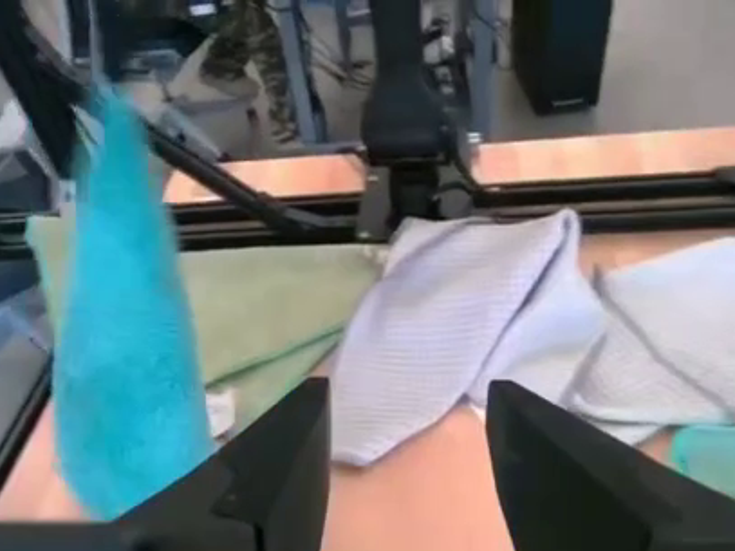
Right or left: which way to slide the gripper toward the grey towel near 450,326?
Right

How far does the hand need to go straight ahead to be even with the grey towel near 450,326, in centimetres?
Approx. 38.4 cm

